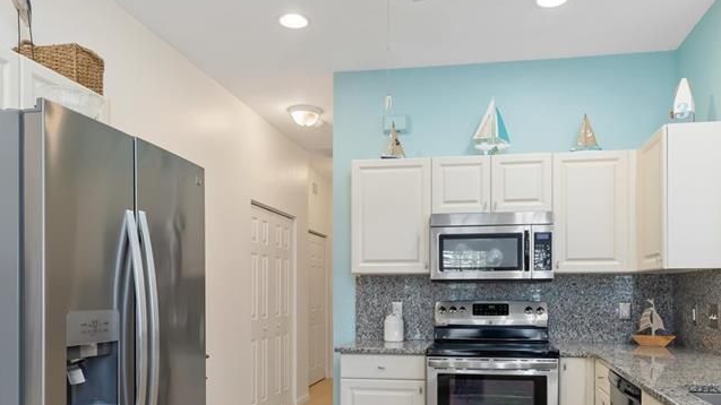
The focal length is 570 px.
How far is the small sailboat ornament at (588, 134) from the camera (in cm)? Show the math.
Opposite edges: (587, 114), (587, 150)
Actual span ≈ 22.6 cm
Span in the image = 150 - 114 = 36 px
Distance from the camera = focal length · actual span / span in the image = 570 · 22.6 / 36 = 357.8 cm
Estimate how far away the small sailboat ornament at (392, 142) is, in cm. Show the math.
Opposite edges: (393, 120), (394, 158)
Actual span ≈ 24.1 cm
Span in the image = √((394 - 393)² + (158 - 120)²) = 38 px
Distance from the camera = focal length · actual span / span in the image = 570 · 24.1 / 38 = 361.5 cm
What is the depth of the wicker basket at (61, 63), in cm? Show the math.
Opposite edges: (13, 48), (103, 93)
Actual span ≈ 39.6 cm
Span in the image = √((103 - 13)² + (93 - 48)²) = 101 px
Distance from the camera = focal length · actual span / span in the image = 570 · 39.6 / 101 = 223.5 cm
